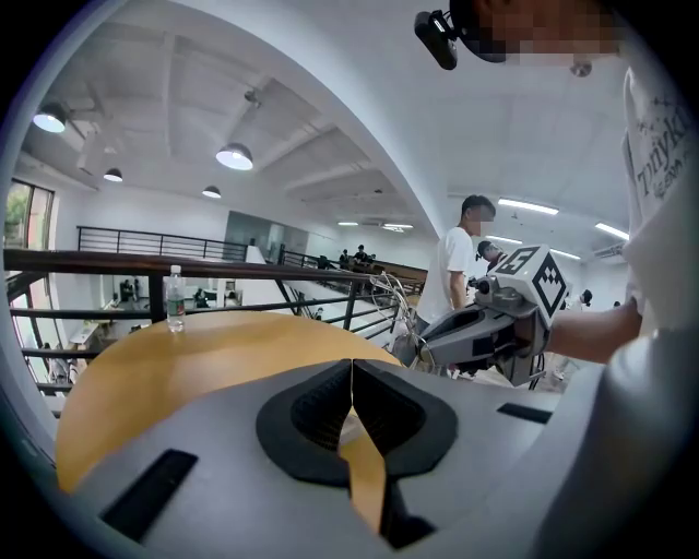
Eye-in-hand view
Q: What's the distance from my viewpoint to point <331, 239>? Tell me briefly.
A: I'd estimate 6.88 m.
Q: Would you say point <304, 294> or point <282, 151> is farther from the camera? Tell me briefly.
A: Point <304, 294>, by depth.
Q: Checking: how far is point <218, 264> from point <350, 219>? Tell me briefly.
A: 6.17 m
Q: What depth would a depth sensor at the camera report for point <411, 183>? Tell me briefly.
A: About 1.80 m.
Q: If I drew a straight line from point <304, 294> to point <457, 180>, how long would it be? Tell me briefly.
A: Approximately 5.10 m.
